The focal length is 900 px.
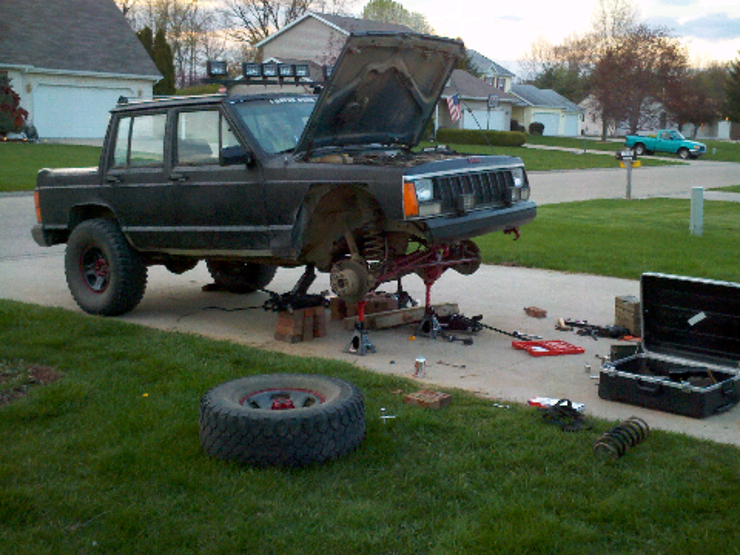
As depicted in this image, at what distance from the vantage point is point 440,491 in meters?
4.36

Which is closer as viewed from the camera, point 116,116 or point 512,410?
point 512,410

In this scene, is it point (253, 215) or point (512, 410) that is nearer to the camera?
point (512, 410)

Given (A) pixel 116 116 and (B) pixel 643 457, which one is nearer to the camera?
(B) pixel 643 457

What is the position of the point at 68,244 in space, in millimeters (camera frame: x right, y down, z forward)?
(-2907, -320, 8838)

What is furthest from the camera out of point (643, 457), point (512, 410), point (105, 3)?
point (105, 3)

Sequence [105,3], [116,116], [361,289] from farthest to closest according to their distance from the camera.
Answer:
[105,3], [116,116], [361,289]

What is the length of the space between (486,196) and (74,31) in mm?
39694

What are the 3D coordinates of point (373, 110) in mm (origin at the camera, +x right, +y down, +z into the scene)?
(35, -1459, 7847)

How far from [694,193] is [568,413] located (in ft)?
34.2

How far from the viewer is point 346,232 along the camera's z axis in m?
7.28

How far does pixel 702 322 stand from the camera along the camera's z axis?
19.5ft

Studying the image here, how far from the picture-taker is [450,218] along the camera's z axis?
6958 mm

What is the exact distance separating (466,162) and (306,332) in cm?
199

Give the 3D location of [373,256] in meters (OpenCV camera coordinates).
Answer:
(0.03, -0.17, 7.21)

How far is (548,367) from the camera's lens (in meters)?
6.79

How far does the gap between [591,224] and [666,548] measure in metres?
12.9

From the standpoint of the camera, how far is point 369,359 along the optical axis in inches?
279

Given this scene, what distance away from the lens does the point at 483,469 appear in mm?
4595

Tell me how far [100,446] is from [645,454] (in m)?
2.94

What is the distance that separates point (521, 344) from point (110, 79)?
3827cm

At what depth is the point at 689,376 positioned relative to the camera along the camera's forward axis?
603cm

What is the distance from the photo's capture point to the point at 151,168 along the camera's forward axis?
823cm
